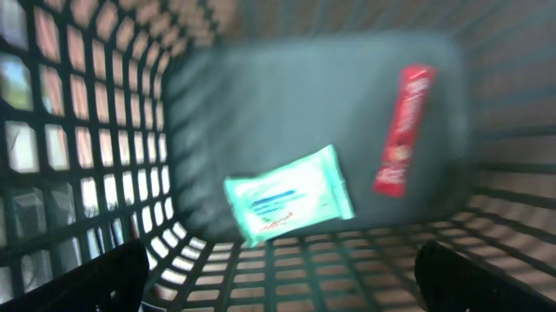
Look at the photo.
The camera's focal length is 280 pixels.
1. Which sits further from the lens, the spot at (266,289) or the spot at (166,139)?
spot at (166,139)
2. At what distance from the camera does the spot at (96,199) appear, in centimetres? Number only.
20
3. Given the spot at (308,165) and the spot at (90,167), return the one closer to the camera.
spot at (90,167)
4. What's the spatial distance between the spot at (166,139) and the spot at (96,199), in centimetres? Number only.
12
